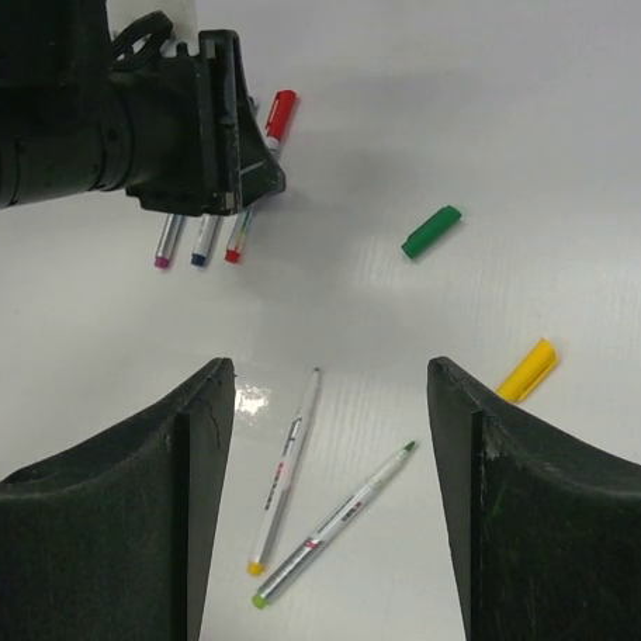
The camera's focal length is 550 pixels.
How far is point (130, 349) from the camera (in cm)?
41.6
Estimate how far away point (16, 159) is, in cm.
20.9
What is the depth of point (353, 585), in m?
0.31
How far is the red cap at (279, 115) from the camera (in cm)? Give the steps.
True span ≈ 3.7 cm
Endpoints: (273, 136), (288, 91)
Span in pixels = sqrt((288 - 273)^2 + (136 - 91)^2) = 47 px
Distance = focal length * true span / span in pixels = 550 * 3.7 / 47 = 43.3 cm
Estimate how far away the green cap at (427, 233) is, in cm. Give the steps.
True span ≈ 4.2 cm
Endpoints: (405, 253), (456, 209)
Span in pixels = sqrt((456 - 405)^2 + (253 - 209)^2) = 67 px
Distance = focal length * true span / span in pixels = 550 * 4.2 / 67 = 34.5 cm
